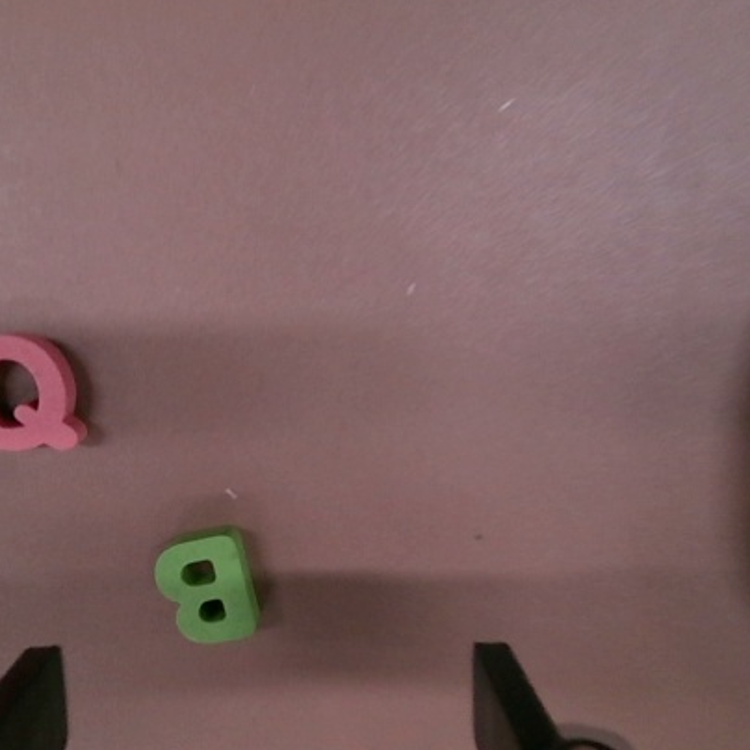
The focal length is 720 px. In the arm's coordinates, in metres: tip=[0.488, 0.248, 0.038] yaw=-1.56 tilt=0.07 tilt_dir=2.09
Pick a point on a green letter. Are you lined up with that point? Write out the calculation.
Green letter: pixel (203, 572)
Where the gripper would land: (286, 580)
Offset right in the image ≈ -0.024 m
Offset up in the image ≈ 0.002 m
Image right, in the arm's axes = (cos(yaw), sin(yaw)) = (cos(-1.56), sin(-1.56)) = (0.011, -1.000)
Image up, in the arm's axes = (-sin(yaw), cos(yaw)) = (1.000, 0.011)
Move = offset right × image right + offset up × image up = -0.024 × (0.011, -1.000) + 0.002 × (1.000, 0.011) = (0.002, 0.024) m
New position = tip + move = (0.488, 0.248) + (0.002, 0.024) = (0.490, 0.272) m
Distance to move = √(0.002² + 0.024²) = 0.024 m
Lined up (within 0.02 m)? 0.024 ≥ 0.02, so no
